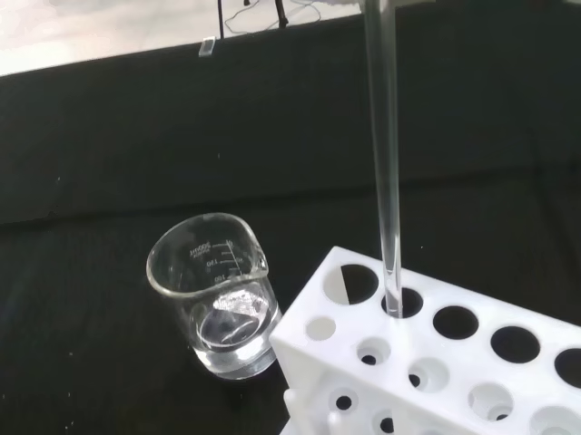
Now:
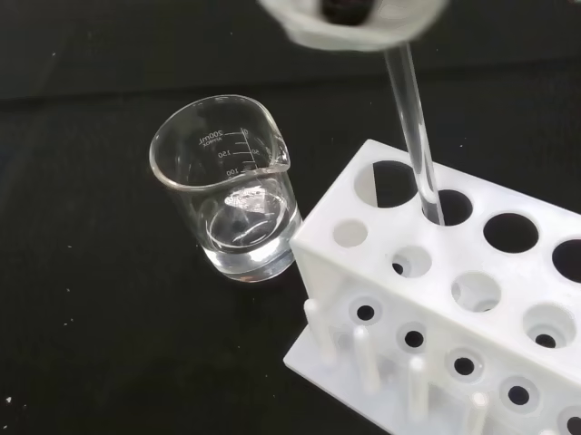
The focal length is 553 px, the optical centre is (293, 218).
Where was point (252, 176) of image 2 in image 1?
[236, 282]
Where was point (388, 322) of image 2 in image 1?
[363, 410]
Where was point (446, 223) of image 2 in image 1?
[403, 316]
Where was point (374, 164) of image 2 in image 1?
[342, 267]
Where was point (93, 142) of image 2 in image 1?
[93, 256]
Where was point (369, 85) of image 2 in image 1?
[340, 196]
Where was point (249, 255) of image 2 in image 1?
[236, 353]
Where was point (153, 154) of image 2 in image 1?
[150, 266]
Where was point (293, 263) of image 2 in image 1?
[275, 358]
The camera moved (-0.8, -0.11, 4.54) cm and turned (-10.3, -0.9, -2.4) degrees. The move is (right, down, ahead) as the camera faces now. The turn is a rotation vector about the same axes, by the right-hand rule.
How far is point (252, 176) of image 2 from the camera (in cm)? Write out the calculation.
In image 1: (236, 282)
Lens distortion: small
Corrected for the turn = (236, 282) rotated by (10.3, 0.9, 2.4) degrees = (244, 180)
Disparity in x = 244 - 252 = -8 px, too small to triangulate
Estimated depth: about 26.9 cm
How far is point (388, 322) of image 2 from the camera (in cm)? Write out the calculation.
In image 1: (363, 410)
Lens distortion: small
Corrected for the turn = (363, 410) rotated by (10.3, 0.9, 2.4) degrees = (363, 307)
Disparity in x = 363 - 388 = -25 px
Pixels from centre = 363 - 293 = 70 px
Depth = (focal length * move right - pixels from centre * move ahead) / disparity = (553 * (-0.8) - 70 * 4.54) / (-25) = (-442.4 - 317.8) / (-25) = -760.2 / (-25) = 30.4 cm
